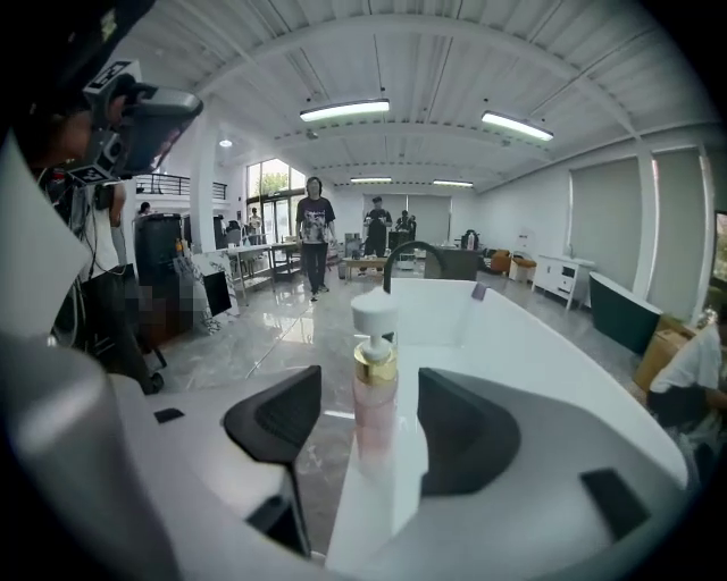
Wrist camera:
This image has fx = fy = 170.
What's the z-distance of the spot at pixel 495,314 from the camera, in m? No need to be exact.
Around 0.89 meters.
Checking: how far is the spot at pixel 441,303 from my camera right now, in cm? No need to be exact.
Around 122 centimeters.
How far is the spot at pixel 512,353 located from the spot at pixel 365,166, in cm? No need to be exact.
Just about 520 centimeters.
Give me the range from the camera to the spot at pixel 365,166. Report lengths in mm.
4216 millimeters from the camera.
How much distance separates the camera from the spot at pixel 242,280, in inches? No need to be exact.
Estimated at 86 inches.
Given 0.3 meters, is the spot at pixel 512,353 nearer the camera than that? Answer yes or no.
no
